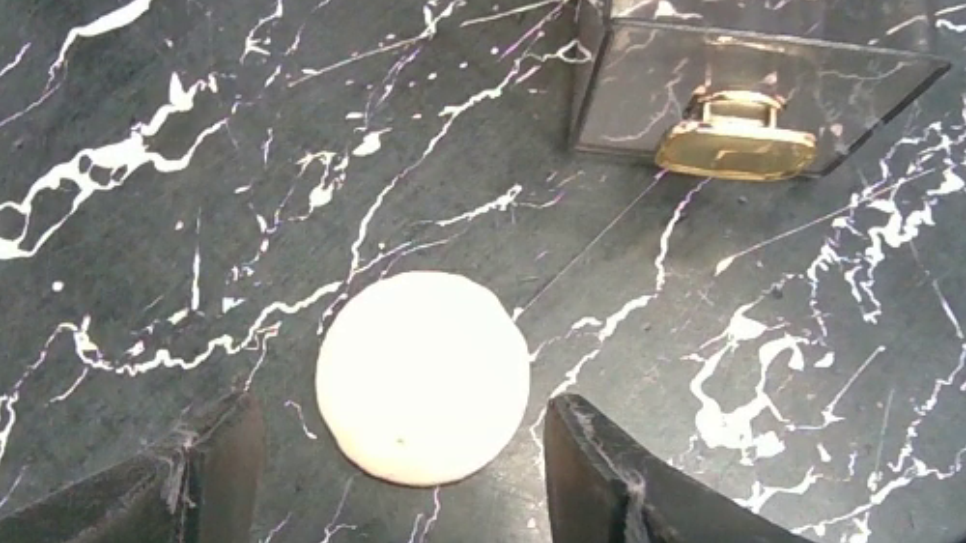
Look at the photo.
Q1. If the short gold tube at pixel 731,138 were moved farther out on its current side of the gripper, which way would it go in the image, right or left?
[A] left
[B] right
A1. [B] right

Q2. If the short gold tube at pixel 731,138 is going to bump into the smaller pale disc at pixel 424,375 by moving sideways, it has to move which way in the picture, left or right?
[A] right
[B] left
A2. [B] left

